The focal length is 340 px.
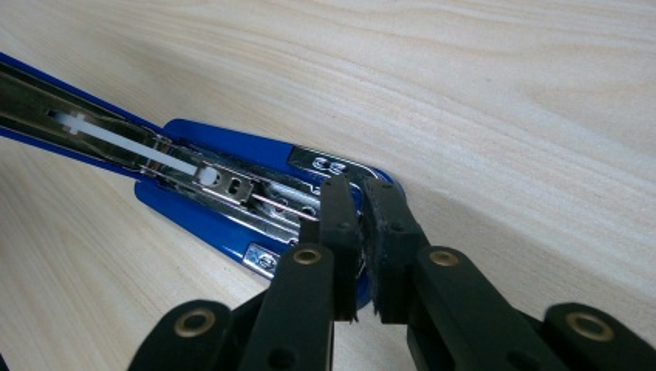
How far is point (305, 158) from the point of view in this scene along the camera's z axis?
0.459ft

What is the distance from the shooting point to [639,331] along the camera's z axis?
99 mm

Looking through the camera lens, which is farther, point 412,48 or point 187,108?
point 187,108

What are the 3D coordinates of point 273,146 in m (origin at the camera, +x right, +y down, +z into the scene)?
(-0.025, -0.018, 0.154)

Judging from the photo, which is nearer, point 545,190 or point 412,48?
point 545,190

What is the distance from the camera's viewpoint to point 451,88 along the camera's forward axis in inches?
5.62

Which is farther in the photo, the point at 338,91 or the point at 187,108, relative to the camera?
the point at 187,108

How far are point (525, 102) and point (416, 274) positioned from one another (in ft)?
0.33

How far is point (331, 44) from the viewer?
6.82 inches

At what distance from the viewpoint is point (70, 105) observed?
132 mm

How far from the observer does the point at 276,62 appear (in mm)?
182

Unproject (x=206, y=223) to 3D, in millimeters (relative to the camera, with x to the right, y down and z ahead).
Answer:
(-54, 17, 151)

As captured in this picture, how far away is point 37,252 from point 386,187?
22.4cm

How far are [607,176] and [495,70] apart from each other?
0.188ft

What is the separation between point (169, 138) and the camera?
16.3cm

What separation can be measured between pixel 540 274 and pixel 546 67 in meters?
0.08

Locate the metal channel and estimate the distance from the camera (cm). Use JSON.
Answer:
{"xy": [192, 175], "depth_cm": 15.5}

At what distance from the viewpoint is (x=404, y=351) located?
0.385ft
